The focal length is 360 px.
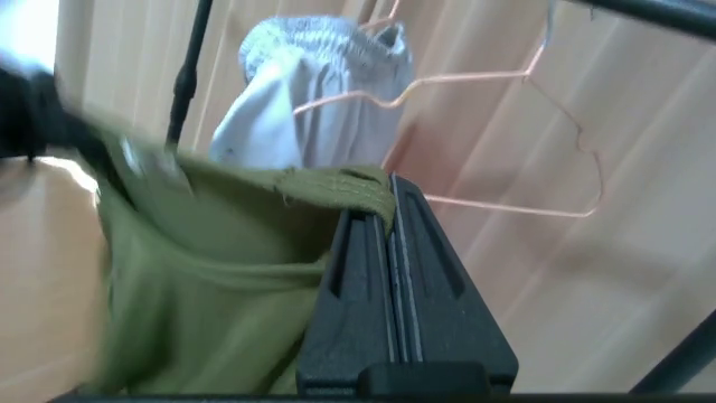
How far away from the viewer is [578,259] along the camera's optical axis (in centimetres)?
49.1

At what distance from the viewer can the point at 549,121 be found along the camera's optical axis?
47.8cm

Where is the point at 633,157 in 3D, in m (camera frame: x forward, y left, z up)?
(0.442, -0.333, 0.057)

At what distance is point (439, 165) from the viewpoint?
1.848 feet

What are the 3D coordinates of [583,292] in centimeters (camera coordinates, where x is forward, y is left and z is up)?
(49.6, -30.5, -12.0)

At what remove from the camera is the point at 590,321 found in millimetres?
498

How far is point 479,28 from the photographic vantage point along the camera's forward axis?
1.622 ft

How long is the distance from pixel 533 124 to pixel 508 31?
127 millimetres

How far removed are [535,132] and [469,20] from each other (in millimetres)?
178

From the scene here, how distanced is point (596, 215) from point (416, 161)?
25.4 cm

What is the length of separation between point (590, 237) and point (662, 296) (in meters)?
0.105

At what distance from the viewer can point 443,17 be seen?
0.520m

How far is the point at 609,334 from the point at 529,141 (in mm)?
279

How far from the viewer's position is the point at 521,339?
54.6cm

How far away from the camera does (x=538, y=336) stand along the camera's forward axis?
0.533m

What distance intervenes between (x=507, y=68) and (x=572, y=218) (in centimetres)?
21.8

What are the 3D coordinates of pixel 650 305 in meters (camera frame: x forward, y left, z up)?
(0.462, -0.369, -0.128)

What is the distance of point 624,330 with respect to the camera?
480 millimetres
